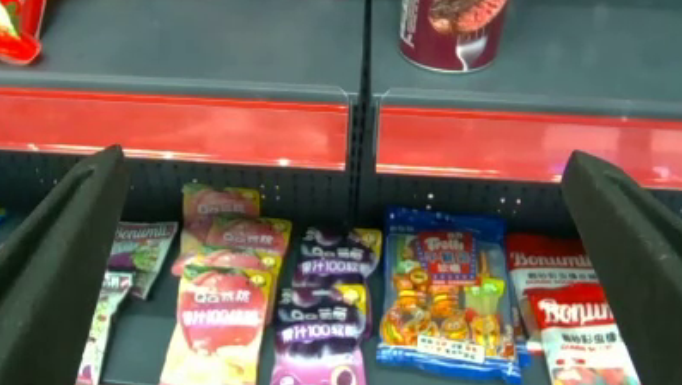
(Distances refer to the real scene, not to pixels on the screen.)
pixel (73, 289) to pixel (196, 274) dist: 61.2 centimetres
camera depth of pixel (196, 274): 68.7 centimetres
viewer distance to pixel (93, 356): 62.5 centimetres
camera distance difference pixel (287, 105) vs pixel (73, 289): 23.9 centimetres
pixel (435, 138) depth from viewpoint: 33.5 centimetres
